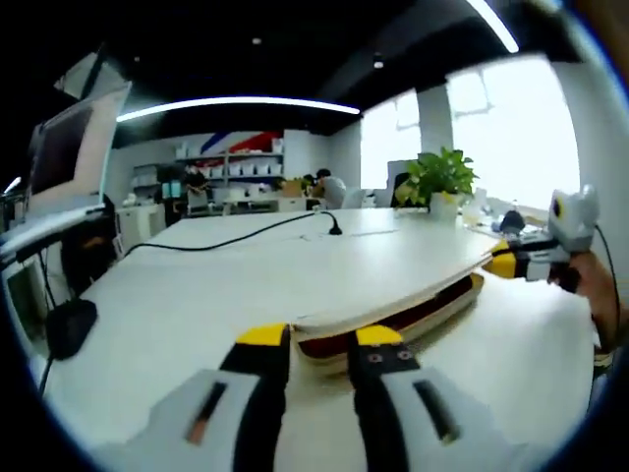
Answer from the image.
- distant one of the point at (278,254), the point at (322,146): The point at (322,146).
- measured depth of the point at (271,333): 0.3 ft.
- the point at (360,135) range from camera: 13.4 ft.
- point-to-point distance the point at (271,333)–the point at (403,329): 0.3 ft.
